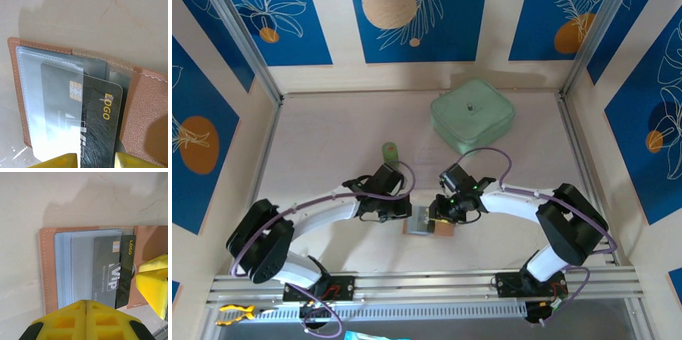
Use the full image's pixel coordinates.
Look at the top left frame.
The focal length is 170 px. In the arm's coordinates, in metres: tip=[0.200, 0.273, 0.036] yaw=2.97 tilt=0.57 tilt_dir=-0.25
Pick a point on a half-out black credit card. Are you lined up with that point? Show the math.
Half-out black credit card: pixel (96, 139)
Where the gripper would land: (109, 146)
Gap right in the image: about -0.009 m
Gap up in the image: about 0.000 m
Image right, in the arm's axes = (cos(yaw), sin(yaw)) = (cos(2.97), sin(2.97)) = (-0.985, 0.171)
Image up, in the arm's axes = (-sin(yaw), cos(yaw)) = (-0.171, -0.985)
Move = gap right * image right + gap up * image up = -0.009 * (-0.985, 0.171) + 0.000 * (-0.171, -0.985) = (0.009, -0.002) m
New position = tip + move = (0.200, 0.273) + (0.009, -0.002) = (0.209, 0.271) m
Length of the move = sqrt(0.009^2 + (-0.002)^2) = 0.009 m
Lined up (within 0.02 m)? 0.009 < 0.02, so yes
